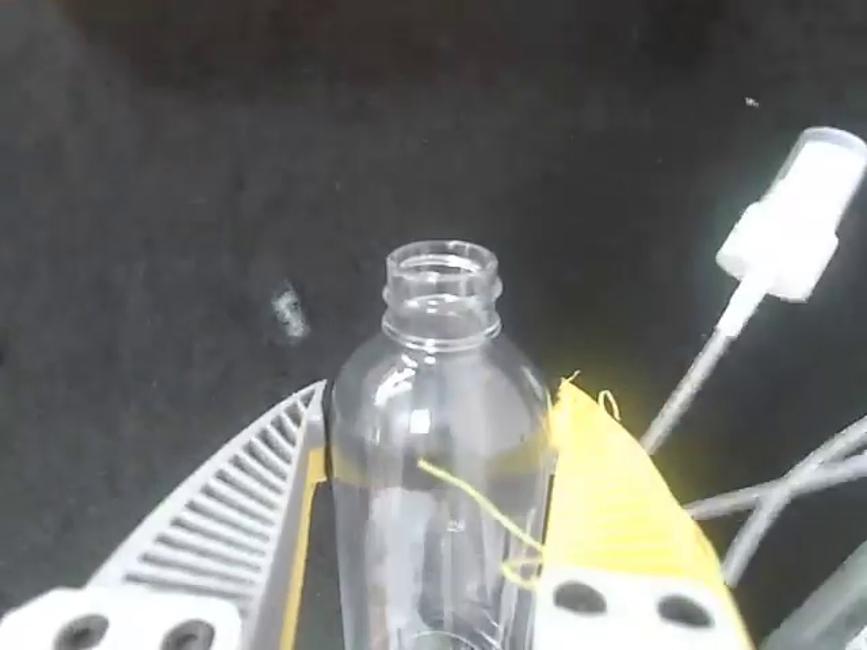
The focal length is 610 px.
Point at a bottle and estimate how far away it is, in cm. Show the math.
Pixel: (438, 389)
Edges: (329, 445), (547, 445)
Size in the image = 547 − 329 = 218 px
True size ≈ 4.2 cm
Distance from the camera = focal length × true size ÷ size in the image = 610 × 4.2 ÷ 218 = 11.8 cm
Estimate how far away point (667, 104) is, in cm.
17.5
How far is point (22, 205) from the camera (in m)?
0.17
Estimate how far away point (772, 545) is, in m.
0.18
